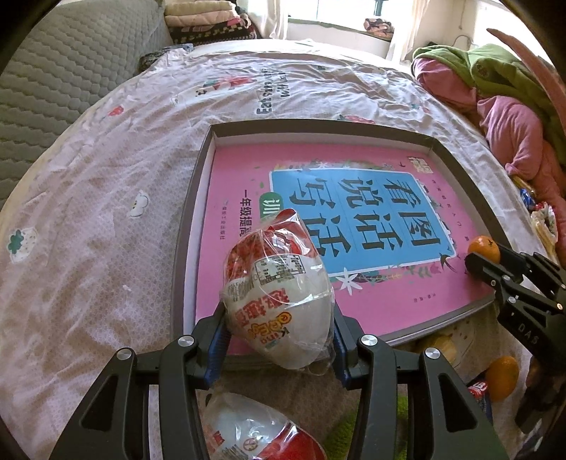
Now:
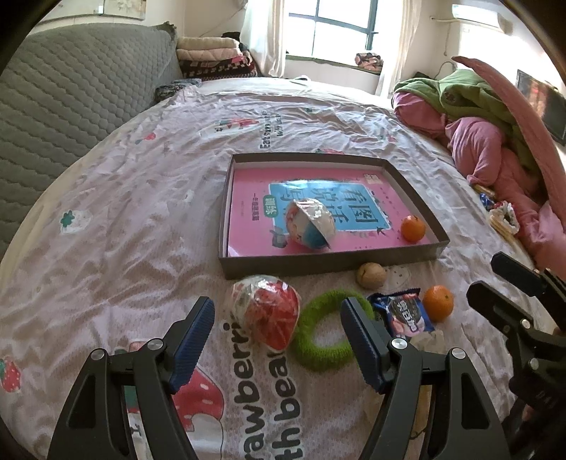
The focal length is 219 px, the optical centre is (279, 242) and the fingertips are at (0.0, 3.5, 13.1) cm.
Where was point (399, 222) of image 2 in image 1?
[465, 241]
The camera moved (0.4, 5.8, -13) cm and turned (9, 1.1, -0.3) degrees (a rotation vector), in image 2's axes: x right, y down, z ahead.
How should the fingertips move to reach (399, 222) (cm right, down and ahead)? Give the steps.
In image 1: (465, 241)
Lens distortion: too large to triangulate
Estimated depth ≈ 30.0 cm
Right of the camera ≈ 18.5 cm
Down from the camera ≈ -3.2 cm
From the fingertips = (right, down, depth) - fingertips = (18.5, -3.2, 30.0) - (0.0, 3.5, 13.1) = (18.5, -6.7, 16.9) cm
Would closing now pinch that exact spot? no
